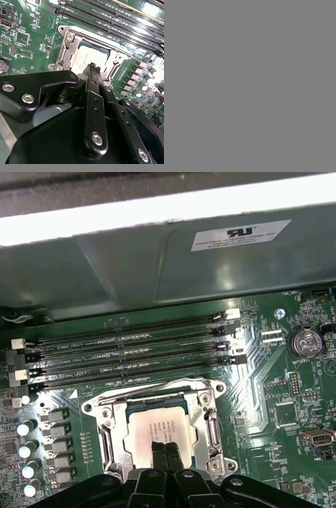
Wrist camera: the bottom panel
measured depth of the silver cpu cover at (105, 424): 19.2 cm.
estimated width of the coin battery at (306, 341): 2.3 cm.
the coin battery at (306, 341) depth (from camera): 19.5 cm.
